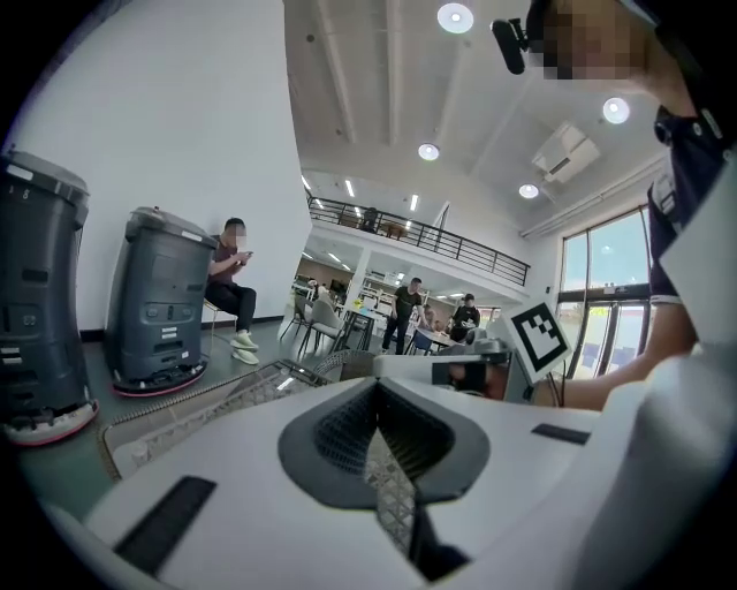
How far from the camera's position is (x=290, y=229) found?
105.34 inches

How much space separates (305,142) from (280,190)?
5.27m

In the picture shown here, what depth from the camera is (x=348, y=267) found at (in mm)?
7235

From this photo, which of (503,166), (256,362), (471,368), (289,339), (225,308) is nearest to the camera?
(471,368)

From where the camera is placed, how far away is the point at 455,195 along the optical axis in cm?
472.4

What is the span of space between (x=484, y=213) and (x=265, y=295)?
20.837ft

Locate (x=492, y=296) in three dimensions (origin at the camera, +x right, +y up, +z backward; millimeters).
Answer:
(4375, -99, -5393)

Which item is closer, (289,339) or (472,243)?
(289,339)

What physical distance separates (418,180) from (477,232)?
2.48 m

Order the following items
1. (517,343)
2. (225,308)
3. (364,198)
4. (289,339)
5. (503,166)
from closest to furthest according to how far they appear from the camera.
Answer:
1. (517,343)
2. (225,308)
3. (289,339)
4. (503,166)
5. (364,198)

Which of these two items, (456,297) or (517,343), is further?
(456,297)

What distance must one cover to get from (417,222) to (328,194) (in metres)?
4.30

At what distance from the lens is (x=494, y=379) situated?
5.10 inches

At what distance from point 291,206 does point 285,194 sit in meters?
0.27

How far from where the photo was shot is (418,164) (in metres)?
4.71

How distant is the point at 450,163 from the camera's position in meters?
4.48

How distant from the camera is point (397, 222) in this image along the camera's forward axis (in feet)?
17.23

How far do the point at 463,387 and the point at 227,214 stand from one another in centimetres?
228.0

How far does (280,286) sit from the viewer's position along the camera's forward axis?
9.534 feet

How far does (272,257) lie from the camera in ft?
8.09

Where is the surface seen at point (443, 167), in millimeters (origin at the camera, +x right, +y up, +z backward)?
(2418, 4063, -4600)

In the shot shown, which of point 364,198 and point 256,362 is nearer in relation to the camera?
point 256,362

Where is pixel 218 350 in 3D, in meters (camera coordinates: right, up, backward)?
(-1.509, -0.573, -1.376)
